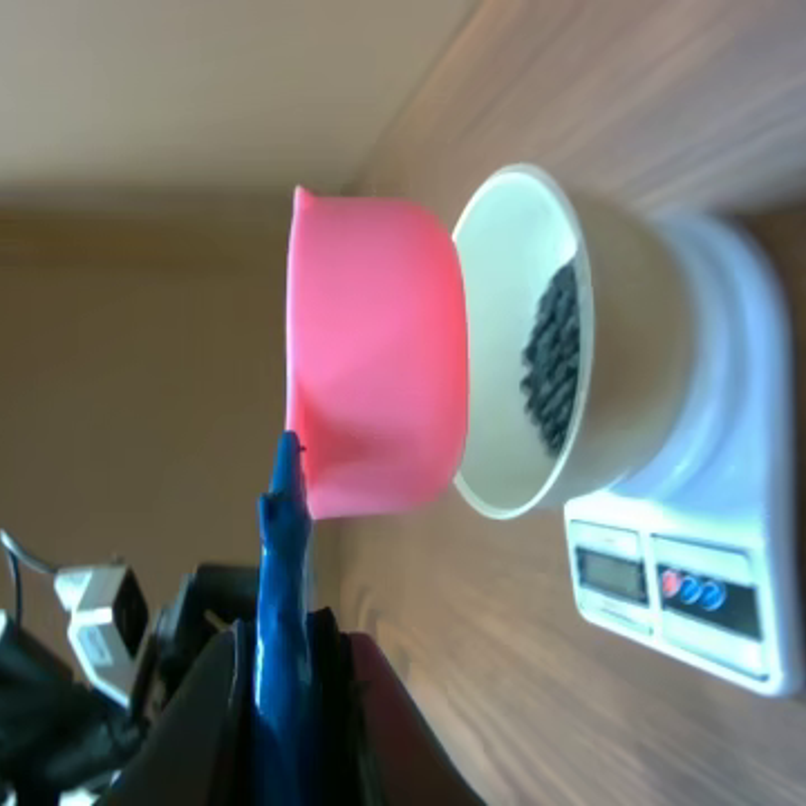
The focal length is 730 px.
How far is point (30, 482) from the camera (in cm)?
107.7
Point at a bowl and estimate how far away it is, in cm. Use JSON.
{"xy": [536, 227], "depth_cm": 38.9}
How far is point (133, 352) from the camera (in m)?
1.105
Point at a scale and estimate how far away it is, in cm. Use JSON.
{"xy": [686, 536], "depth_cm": 33.8}
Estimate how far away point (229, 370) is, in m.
1.123
